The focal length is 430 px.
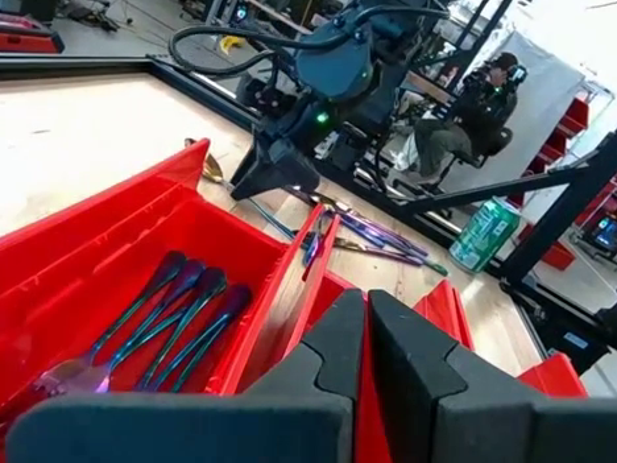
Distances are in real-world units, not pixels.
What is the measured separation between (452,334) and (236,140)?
528 mm

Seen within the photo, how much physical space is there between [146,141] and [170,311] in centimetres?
30.5

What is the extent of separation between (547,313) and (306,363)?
0.856 meters

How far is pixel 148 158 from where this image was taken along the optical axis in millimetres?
499

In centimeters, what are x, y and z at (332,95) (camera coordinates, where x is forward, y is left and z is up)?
(39.2, -2.3, 12.4)

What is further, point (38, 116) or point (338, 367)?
point (38, 116)

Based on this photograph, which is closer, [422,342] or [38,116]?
[422,342]

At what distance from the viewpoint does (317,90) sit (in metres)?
0.393

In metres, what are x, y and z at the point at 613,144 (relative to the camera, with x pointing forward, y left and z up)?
(0.658, -0.486, 0.139)

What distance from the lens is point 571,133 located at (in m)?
3.755

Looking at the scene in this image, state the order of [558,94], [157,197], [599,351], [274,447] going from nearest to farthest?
[274,447]
[157,197]
[599,351]
[558,94]

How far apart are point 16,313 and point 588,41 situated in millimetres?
5194

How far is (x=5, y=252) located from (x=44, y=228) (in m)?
0.018

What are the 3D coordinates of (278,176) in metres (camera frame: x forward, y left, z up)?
(0.444, 0.030, 0.057)

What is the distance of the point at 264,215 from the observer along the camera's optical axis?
52.3 centimetres

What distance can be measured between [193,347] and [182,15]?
20.308 feet

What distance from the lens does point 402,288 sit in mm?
544

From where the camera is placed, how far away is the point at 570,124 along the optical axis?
372.1 cm

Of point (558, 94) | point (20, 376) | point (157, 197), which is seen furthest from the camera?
point (558, 94)

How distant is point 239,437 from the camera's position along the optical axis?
0.036m

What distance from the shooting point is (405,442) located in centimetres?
7.1

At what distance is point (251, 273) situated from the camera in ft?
1.196

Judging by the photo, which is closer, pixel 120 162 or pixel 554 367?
pixel 554 367
